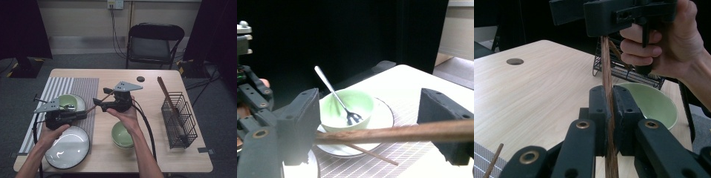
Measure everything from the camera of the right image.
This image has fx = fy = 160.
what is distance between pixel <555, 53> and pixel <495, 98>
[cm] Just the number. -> 30.9
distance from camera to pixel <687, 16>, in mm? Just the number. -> 168
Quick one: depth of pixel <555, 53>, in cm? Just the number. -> 60.4
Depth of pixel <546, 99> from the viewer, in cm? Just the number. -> 37.0
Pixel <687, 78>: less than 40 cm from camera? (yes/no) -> Yes
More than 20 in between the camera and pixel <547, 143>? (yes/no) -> No
